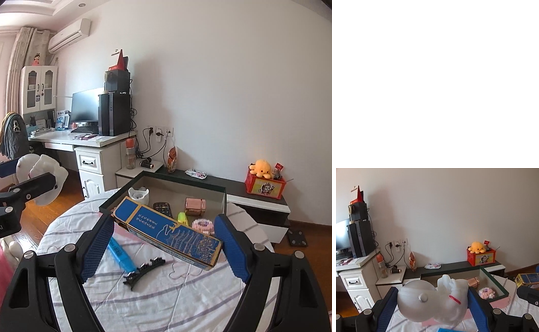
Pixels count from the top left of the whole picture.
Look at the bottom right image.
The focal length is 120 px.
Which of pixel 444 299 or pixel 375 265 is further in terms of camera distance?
pixel 375 265

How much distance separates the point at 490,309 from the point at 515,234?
1.920m

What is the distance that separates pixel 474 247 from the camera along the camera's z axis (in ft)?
4.307

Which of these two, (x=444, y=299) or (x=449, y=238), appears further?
(x=449, y=238)

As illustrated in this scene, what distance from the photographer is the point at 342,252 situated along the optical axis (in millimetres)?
1194

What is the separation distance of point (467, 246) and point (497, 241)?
493 mm

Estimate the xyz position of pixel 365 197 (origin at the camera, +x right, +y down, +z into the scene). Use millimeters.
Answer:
(-891, -694, 1166)

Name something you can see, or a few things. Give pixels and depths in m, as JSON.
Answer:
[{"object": "white figurine", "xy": [449, 301], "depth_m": 0.090}]

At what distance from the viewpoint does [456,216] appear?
4.509 ft

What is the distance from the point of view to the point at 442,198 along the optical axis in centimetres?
130.1

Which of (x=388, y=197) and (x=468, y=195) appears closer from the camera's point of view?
(x=388, y=197)

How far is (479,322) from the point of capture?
70 mm

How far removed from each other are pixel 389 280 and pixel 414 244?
525mm

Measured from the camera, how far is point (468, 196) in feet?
4.356

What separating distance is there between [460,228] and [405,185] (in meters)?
0.854

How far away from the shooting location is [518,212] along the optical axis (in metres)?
1.455

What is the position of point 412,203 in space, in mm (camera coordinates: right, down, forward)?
(-289, -551, 1274)

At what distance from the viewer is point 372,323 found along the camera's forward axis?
56mm
